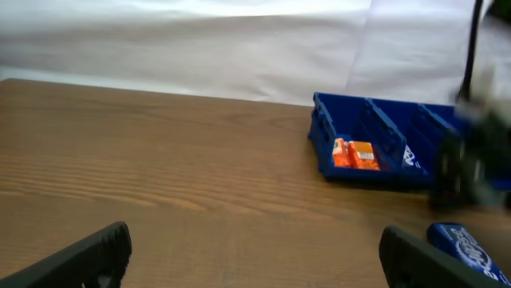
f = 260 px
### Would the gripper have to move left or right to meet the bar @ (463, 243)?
Going by the photo, right.

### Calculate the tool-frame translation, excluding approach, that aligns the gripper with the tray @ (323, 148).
The gripper should go 0.092 meters to the right and 0.104 meters down.

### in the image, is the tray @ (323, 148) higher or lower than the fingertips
The tray @ (323, 148) is higher in the image.

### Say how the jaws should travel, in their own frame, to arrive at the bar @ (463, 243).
In the gripper's frame, the offset from the fingertips to the bar @ (463, 243) is 0.221 meters to the right, 0.144 meters down and 0.143 meters forward.

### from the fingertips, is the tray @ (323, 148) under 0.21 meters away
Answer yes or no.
no

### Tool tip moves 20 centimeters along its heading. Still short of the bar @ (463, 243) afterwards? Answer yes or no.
no

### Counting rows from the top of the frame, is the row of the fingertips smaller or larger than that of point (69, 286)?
The row number is smaller for the fingertips.

